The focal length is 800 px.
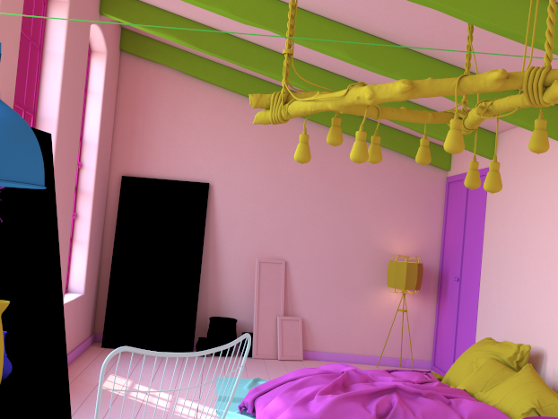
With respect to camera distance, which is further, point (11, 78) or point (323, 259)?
point (323, 259)

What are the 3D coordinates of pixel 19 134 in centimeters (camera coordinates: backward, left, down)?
(-272, 90, -26)

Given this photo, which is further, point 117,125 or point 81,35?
point 117,125

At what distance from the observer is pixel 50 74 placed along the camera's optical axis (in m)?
7.07

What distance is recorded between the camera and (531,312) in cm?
750

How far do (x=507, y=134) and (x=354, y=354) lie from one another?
3682 millimetres

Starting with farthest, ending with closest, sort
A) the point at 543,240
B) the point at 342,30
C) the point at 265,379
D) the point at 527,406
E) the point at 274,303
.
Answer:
the point at 274,303 > the point at 265,379 > the point at 543,240 > the point at 342,30 > the point at 527,406

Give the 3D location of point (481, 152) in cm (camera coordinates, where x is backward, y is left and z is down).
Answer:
(-886, -224, -64)

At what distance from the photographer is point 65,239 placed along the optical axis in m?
7.88

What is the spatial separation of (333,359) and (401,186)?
2.47m

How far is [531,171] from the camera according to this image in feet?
25.6

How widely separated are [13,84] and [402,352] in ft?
22.3

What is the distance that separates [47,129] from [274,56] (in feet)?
9.15

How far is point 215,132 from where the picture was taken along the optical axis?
10.5 meters

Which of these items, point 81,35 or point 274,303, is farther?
point 274,303

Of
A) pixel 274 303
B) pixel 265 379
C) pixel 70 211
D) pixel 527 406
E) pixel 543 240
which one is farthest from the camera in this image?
pixel 274 303

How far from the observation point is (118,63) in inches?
409

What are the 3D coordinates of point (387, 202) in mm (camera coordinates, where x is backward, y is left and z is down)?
(-10667, -1453, -96)

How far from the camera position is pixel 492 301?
8578 millimetres

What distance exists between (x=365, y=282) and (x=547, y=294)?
3.67m

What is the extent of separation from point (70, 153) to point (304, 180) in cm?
373

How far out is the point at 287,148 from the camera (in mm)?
10593

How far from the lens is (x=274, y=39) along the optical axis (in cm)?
827
